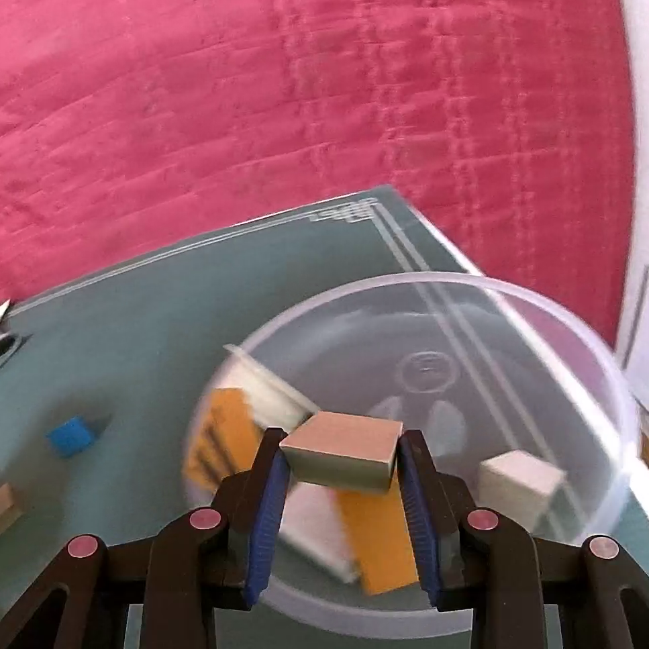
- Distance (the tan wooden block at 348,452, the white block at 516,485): 8 cm
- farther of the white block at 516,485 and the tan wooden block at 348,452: The white block
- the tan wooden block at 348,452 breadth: 3 cm
